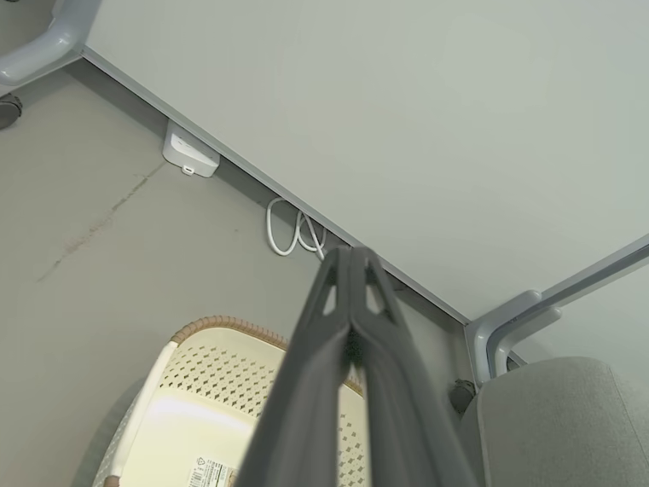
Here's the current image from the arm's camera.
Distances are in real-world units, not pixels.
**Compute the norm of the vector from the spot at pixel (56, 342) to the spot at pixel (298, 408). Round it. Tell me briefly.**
52 cm

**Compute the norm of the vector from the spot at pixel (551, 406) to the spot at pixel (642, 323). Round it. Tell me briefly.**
45 cm

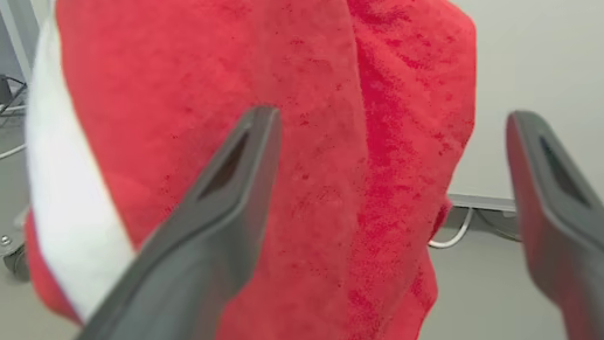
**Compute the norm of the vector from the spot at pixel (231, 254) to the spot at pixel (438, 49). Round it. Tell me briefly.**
10 cm

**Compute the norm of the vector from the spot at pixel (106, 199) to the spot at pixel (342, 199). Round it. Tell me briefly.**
5 cm

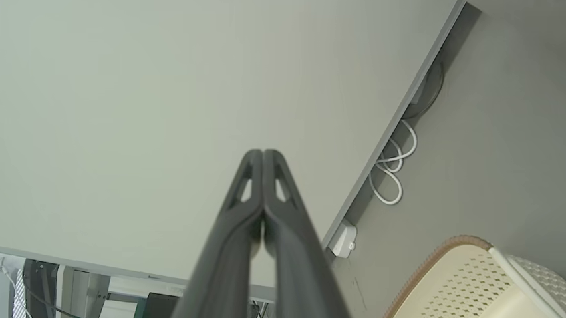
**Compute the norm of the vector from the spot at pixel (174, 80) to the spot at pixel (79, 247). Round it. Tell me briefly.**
52 cm

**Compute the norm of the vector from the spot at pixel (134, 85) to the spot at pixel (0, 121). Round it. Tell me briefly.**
29 cm

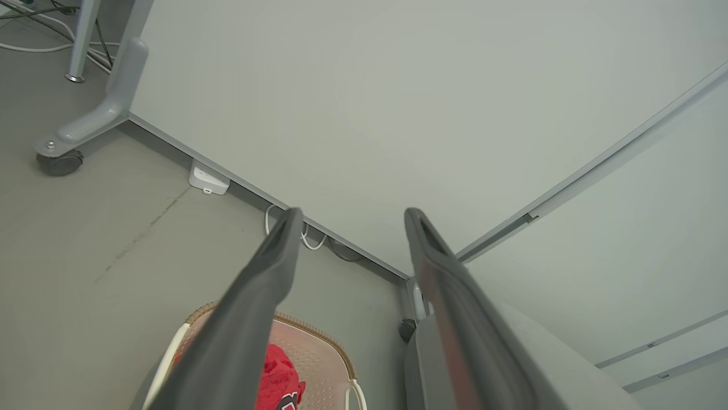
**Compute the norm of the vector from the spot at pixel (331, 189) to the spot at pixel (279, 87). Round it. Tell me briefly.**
27 cm

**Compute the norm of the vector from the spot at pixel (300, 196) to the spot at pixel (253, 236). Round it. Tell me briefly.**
16 cm

